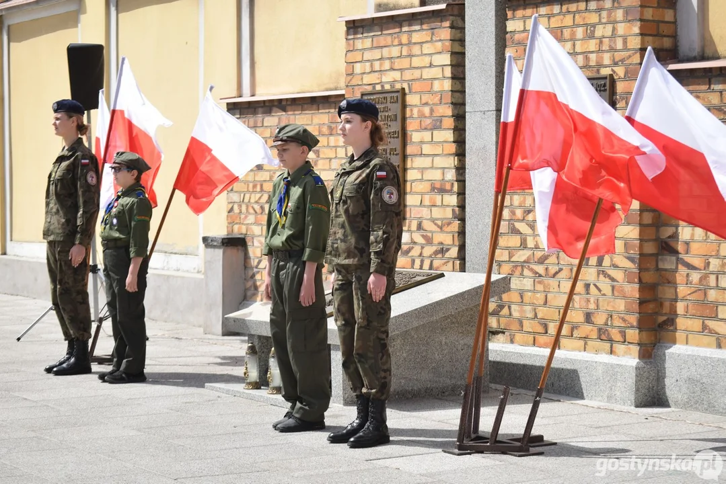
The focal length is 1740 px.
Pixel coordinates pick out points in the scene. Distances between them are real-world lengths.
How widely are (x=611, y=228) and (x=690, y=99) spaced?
1.05 m

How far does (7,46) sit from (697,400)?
17319 mm

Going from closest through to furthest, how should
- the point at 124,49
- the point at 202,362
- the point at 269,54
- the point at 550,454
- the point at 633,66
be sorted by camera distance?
the point at 550,454
the point at 633,66
the point at 202,362
the point at 269,54
the point at 124,49

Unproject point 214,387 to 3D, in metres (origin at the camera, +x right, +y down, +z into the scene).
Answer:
(-1.15, 1.12, 13.45)

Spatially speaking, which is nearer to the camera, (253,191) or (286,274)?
(286,274)

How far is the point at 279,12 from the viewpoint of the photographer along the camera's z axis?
18.5m

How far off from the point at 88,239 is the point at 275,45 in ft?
15.9

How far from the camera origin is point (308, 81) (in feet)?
59.0

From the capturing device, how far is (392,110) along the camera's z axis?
14952mm

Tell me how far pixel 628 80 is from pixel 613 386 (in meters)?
2.18

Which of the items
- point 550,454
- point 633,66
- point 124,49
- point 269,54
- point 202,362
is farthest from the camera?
point 124,49

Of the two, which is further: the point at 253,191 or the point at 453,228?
the point at 253,191

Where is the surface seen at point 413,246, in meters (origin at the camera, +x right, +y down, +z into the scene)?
(0.43, 0.04, 14.83)

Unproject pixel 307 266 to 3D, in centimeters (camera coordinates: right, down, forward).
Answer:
(-33, 15, 1056)

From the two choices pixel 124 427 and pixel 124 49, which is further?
pixel 124 49

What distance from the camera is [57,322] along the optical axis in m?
20.5

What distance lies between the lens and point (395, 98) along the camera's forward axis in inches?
587

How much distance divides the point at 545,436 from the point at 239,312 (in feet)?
11.9

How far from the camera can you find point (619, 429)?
1107 cm

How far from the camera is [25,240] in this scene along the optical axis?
25877 mm

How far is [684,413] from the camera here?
11.9m

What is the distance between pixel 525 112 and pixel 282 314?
2.25m

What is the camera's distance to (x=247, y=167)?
14.3 metres
